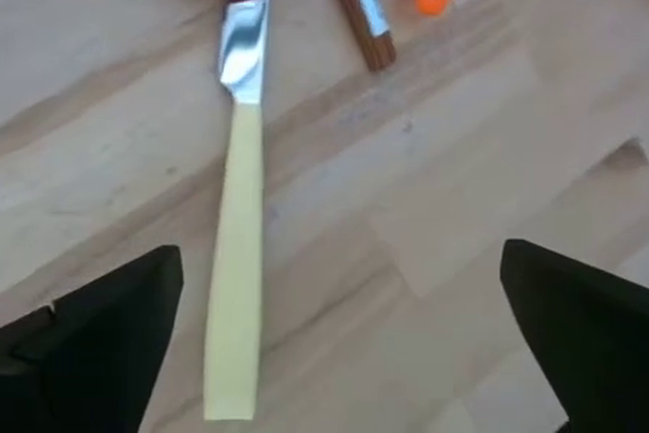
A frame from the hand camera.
how far is the cream-handled knife at (235, 217) off the gripper centerline, left or right? No need to be exact.
left 0.03 m
How far forward is the cream-handled knife at (235, 217), measured from the fingertips along where the gripper points? No need to be exact.
around 0.05 m
